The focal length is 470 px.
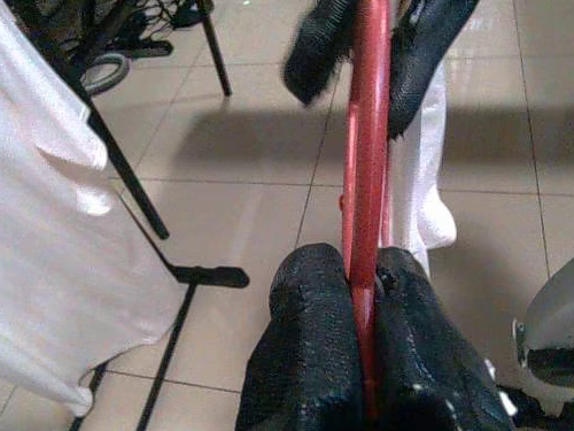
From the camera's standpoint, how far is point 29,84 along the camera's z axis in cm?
57.2

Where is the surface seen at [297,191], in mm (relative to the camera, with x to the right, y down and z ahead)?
(28, -59, 1198)

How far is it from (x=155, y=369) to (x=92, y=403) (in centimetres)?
14.9

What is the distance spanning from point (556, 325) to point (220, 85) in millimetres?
1262

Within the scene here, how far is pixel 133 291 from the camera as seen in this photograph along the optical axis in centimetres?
92.8

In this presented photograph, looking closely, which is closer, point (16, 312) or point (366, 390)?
point (366, 390)

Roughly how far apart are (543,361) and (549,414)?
0.845ft

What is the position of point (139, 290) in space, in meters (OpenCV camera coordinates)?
(-0.293, 0.150, 0.936)

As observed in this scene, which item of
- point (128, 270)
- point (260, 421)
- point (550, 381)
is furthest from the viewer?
point (128, 270)

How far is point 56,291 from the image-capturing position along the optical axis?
0.81 m

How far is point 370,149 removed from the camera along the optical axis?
0.08 metres

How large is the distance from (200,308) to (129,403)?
242 mm

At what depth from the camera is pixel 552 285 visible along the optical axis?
0.53 meters

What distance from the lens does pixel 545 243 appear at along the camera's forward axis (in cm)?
97.2

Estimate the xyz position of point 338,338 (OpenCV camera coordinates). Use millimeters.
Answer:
(7, 17, 65)

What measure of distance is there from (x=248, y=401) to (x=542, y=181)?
1164 mm

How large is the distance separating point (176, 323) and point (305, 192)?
44.3cm

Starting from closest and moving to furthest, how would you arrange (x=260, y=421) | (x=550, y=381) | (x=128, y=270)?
(x=260, y=421) < (x=550, y=381) < (x=128, y=270)

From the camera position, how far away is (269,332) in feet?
0.23

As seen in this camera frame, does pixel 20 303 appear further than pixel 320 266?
Yes

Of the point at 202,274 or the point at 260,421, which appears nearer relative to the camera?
the point at 260,421

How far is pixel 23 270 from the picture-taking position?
0.75 m

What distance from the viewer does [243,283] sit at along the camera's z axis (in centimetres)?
108.1
